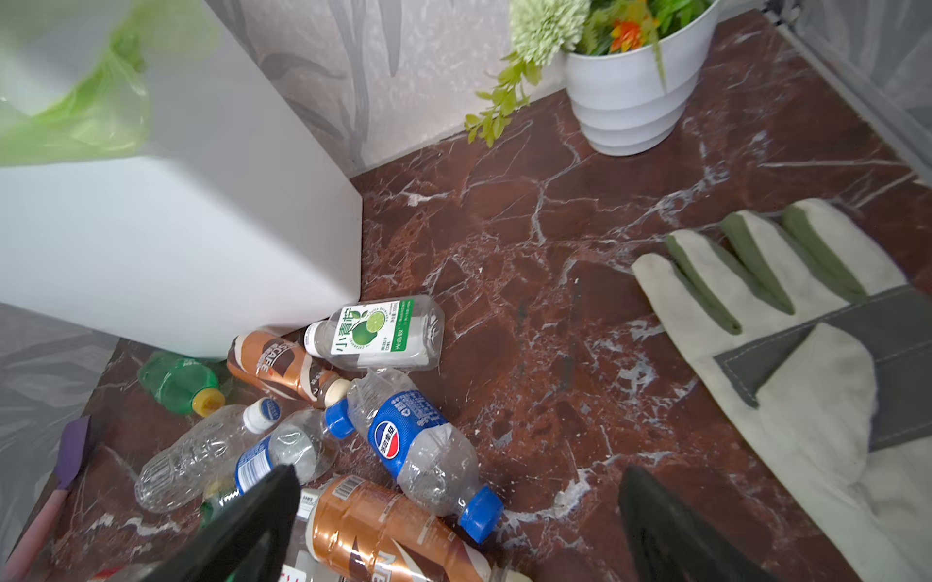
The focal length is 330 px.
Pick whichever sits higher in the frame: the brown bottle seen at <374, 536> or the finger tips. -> The finger tips.
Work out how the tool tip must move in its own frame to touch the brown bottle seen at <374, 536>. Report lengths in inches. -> Left 2.1 in, then down 6.2 in, then forward 2.8 in.
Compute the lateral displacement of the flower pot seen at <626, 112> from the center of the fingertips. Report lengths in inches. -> Right 6.3 in.
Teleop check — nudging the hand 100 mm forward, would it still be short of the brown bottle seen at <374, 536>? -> No.
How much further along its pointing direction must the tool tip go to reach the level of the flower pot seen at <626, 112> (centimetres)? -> Roughly 27.2 cm.
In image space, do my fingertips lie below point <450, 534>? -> No.
